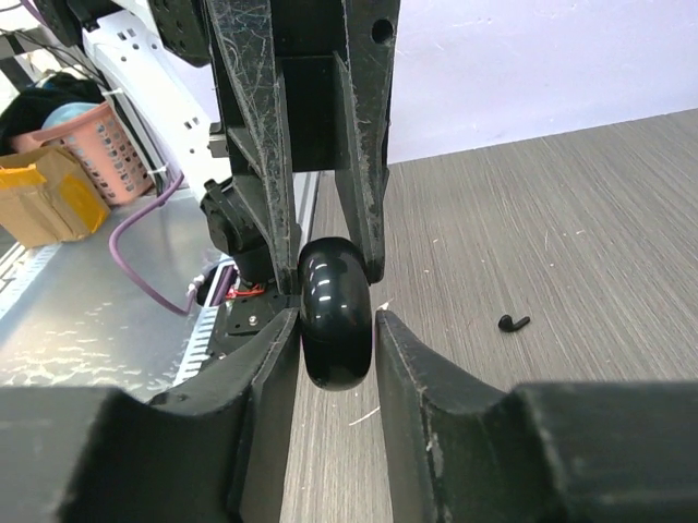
range to the surface at (431, 359):
3.8in.
est. distance the surface at (568, 122) to the surface at (269, 258):
21.5in.
measured depth of the surface at (327, 153):
7.5in.
closer to camera (the surface at (568, 122) vs the surface at (581, 211)):
The surface at (581, 211).
sensor-to-surface at (32, 441) distance:
1.2in.
sensor-to-surface at (453, 71) distance:
25.9in.
the surface at (581, 211) ↔ the surface at (32, 441) distance:
23.0in.
lens-to-surface at (269, 258) distance:
20.2in.
